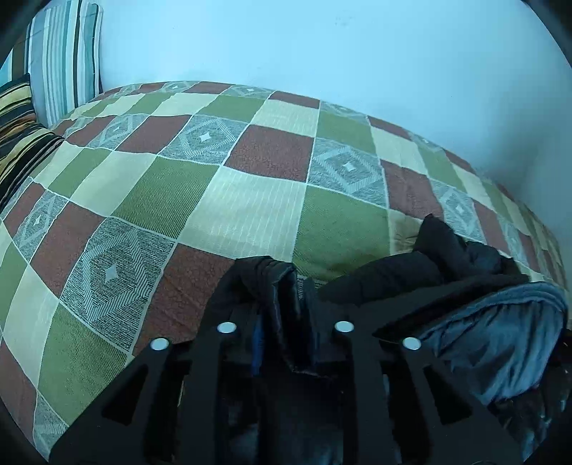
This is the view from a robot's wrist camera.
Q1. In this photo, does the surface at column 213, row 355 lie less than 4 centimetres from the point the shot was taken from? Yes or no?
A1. No

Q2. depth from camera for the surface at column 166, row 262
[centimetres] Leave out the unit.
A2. 16.6

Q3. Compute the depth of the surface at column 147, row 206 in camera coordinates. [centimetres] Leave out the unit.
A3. 19.6

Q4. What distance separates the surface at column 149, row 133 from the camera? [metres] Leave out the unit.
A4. 0.276

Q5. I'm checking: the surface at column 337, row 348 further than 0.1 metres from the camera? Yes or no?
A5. No

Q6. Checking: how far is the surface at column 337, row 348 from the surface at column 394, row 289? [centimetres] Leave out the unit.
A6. 10.4

